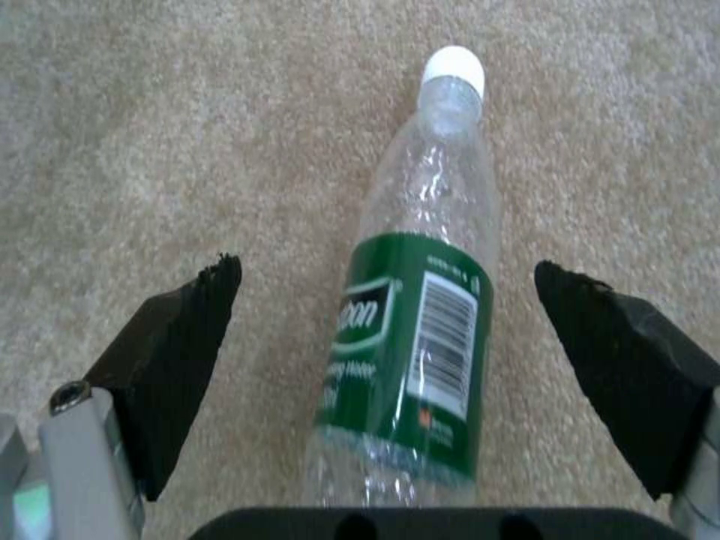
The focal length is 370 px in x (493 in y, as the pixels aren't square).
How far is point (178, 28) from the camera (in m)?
0.228
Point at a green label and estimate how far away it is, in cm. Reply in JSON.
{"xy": [403, 377], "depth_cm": 10.9}
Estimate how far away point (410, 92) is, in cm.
21.5
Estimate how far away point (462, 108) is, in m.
0.170
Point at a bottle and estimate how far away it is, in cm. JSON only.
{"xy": [396, 433], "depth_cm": 10.5}
